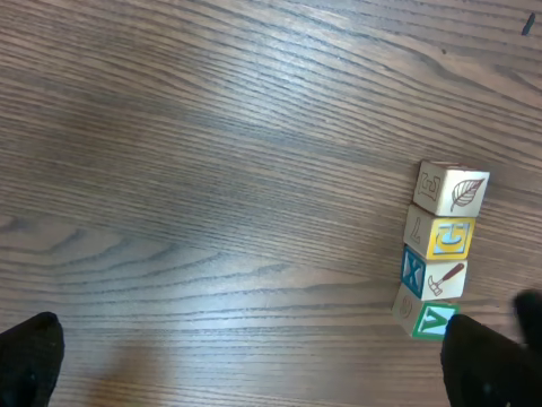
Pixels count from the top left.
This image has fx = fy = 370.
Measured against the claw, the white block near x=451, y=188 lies right.
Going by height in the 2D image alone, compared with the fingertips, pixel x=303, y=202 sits higher.
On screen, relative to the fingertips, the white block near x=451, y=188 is higher.
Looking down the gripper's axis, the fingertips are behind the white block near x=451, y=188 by 13.9cm.
